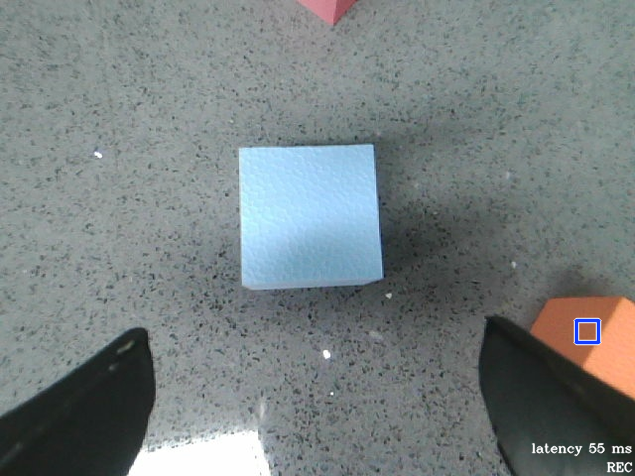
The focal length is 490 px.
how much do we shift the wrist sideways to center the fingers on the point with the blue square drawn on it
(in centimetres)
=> Right by 11.5 cm
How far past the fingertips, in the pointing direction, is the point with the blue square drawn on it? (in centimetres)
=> Approximately 8.7 cm
